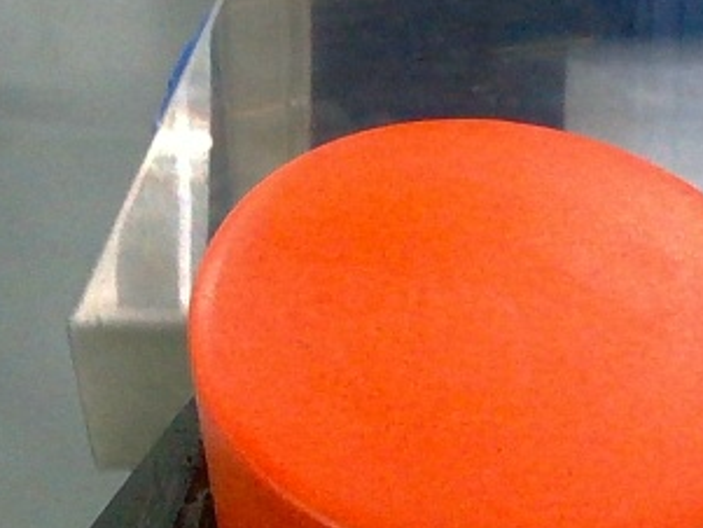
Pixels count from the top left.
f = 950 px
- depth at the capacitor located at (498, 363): 6 cm
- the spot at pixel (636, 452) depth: 6 cm
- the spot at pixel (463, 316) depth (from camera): 7 cm
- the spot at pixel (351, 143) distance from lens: 8 cm
